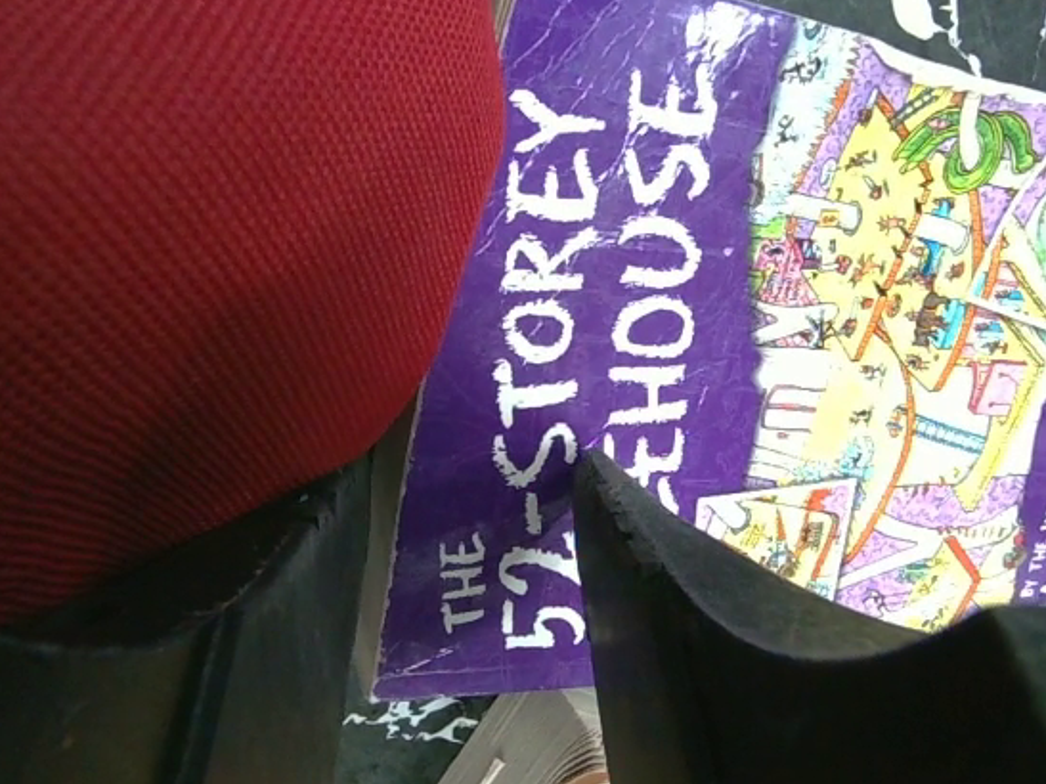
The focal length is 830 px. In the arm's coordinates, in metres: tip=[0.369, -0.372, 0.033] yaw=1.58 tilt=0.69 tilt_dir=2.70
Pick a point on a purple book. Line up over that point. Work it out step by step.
Purple book: pixel (863, 280)
Spot straight below the gripper: (467, 461)
Offset right in the picture ≈ 0.077 m
Offset up in the picture ≈ 0.031 m
Picture right, in the arm's axes = (cos(yaw), sin(yaw)) = (cos(1.58), sin(1.58)) = (-0.009, 1.000)
Picture up, in the arm's axes = (-sin(yaw), cos(yaw)) = (-1.000, -0.009)
Move = offset right × picture right + offset up × picture up = 0.077 × (-0.009, 1.000) + 0.031 × (-1.000, -0.009) = (-0.032, 0.077) m
Target = tip + move = (0.369, -0.372) + (-0.032, 0.077) = (0.337, -0.295) m
Distance to move = √((-0.032)² + 0.077²) = 0.083 m
Already lined up (within 0.02 m)? 0.083 ≥ 0.02, so no
